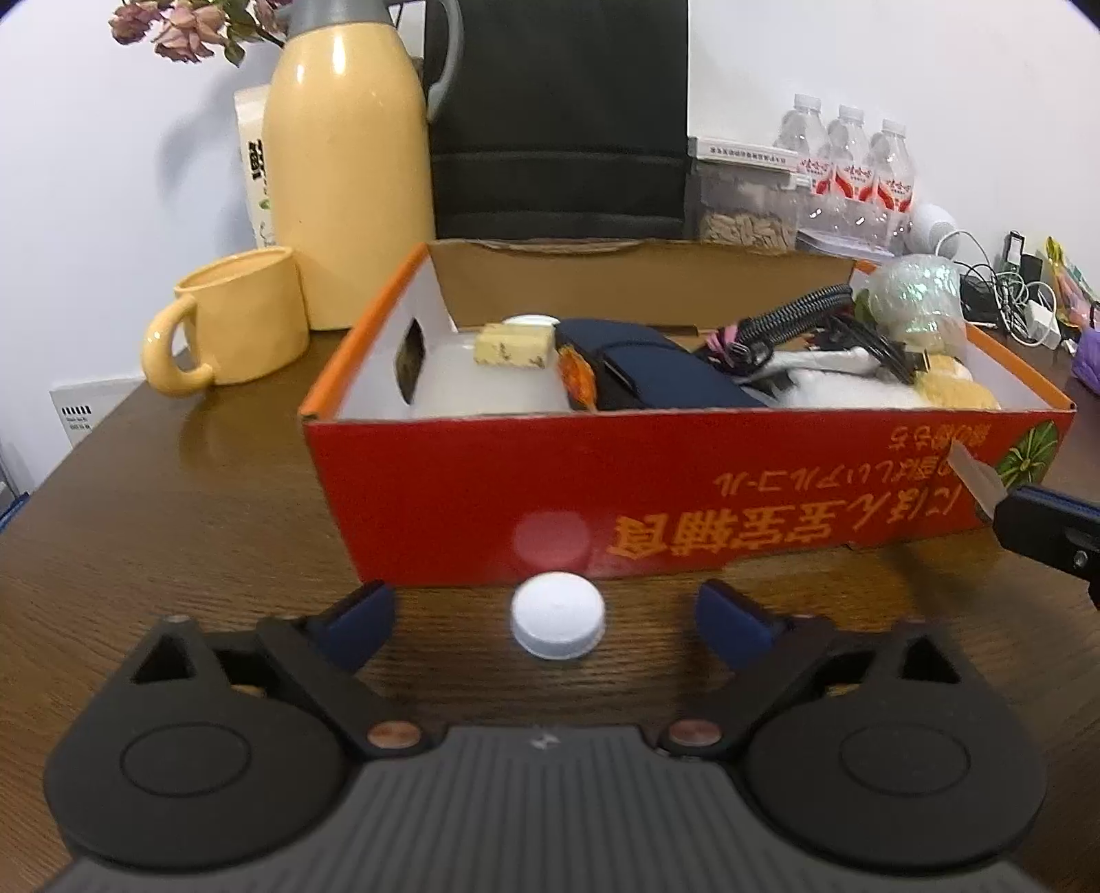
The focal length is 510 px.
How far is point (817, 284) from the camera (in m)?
0.34
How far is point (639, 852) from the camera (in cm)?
3.9
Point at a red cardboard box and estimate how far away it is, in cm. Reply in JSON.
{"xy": [619, 481], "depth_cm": 14.4}
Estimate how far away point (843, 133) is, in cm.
44.5
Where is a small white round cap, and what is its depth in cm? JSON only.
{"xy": [559, 615], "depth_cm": 15.3}
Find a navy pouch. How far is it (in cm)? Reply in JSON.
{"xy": [661, 371], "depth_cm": 21.1}
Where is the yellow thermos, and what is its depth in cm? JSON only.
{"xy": [344, 165], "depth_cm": 30.8}
